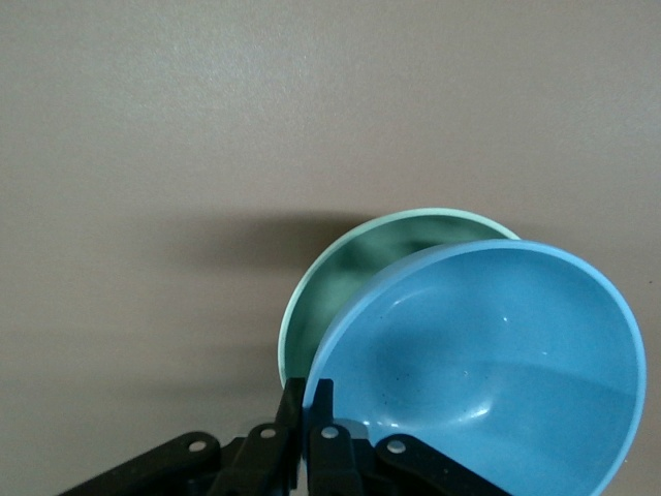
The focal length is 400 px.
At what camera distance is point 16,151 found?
19.6 centimetres

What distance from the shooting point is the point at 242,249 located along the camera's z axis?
220 millimetres

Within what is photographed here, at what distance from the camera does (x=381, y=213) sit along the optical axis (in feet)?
0.733

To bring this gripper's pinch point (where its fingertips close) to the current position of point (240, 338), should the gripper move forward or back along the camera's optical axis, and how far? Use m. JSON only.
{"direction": "forward", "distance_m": 0.068}

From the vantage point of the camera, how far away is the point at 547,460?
17.1cm

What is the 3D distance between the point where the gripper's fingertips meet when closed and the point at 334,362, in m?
0.020

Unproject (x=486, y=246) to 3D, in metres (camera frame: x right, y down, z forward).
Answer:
(0.051, -0.002, 0.132)

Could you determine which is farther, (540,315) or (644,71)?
(644,71)

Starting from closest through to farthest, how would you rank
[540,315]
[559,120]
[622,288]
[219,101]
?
[540,315] < [219,101] < [559,120] < [622,288]

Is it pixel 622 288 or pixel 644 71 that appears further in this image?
pixel 622 288

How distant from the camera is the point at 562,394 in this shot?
0.173m

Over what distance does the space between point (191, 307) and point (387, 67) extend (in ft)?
0.548

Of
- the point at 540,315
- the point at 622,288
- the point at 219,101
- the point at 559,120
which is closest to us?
the point at 540,315

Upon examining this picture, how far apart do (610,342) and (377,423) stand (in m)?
0.102

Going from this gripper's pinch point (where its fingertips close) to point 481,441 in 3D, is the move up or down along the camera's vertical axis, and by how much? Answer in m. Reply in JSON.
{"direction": "down", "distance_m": 0.025}

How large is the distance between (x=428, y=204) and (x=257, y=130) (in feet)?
0.329

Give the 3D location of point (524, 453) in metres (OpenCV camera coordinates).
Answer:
(0.085, 0.089, 0.177)

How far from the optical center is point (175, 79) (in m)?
0.196

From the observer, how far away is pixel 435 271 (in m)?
0.169

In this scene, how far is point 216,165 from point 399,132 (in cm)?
9.8

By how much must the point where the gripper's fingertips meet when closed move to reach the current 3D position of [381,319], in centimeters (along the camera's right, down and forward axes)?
(3.1, -3.3, 1.0)

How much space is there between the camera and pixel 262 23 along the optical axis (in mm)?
194

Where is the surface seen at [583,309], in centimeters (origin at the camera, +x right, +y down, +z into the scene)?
(9.8, 2.3, 15.7)

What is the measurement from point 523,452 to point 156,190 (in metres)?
0.217

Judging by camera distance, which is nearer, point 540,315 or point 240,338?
point 540,315

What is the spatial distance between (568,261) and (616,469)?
0.089m

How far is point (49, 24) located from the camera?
0.185 m
